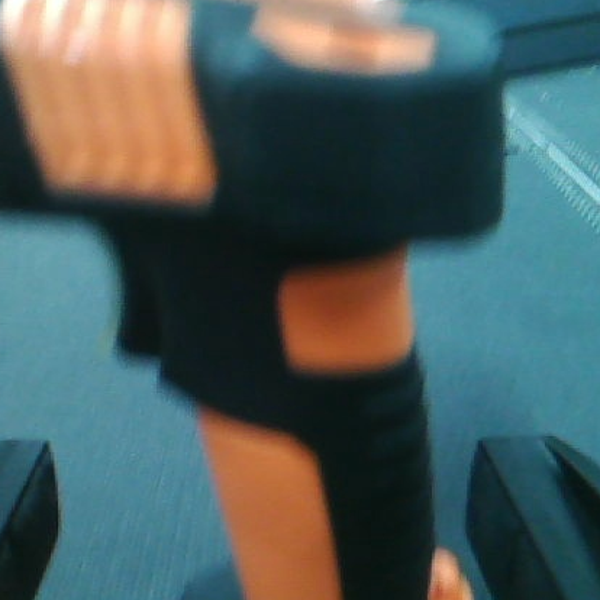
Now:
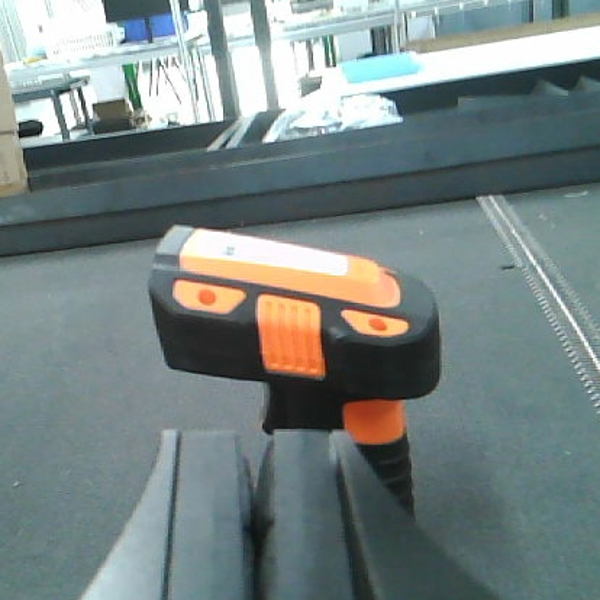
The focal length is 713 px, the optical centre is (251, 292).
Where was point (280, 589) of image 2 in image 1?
moved
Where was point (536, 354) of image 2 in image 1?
[568, 248]
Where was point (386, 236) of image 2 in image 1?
hidden
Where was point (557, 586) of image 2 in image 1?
out of view
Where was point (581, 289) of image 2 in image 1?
out of view
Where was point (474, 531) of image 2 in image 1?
hidden
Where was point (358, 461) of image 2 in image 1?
on the gripper
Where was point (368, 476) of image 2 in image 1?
on the gripper
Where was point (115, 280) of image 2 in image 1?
out of view
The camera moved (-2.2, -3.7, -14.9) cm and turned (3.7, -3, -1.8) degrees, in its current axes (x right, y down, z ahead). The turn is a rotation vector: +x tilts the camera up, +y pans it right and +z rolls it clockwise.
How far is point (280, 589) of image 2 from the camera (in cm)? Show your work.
Match in image 1: it moved, so can't triangulate
Depth by eye ≈ 8.3 cm
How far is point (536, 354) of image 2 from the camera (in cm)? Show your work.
Match in image 1: (568, 248)
Lens distortion: small
Without the rotation = (568, 248) rotated by (-3.7, 3, 1.8) degrees = (614, 304)
Shift in x = 614 - 536 = 78 px
Pixels from centre = 614 - 251 = 363 px
Depth = (focal length * move right - pixels from centre * move ahead) / shift = (713 * (-2.2) - 363 * (-14.9)) / 78 = (-1568.6 - (-5408.7)) / 78 = 3840.1 / 78 = 49.2 cm
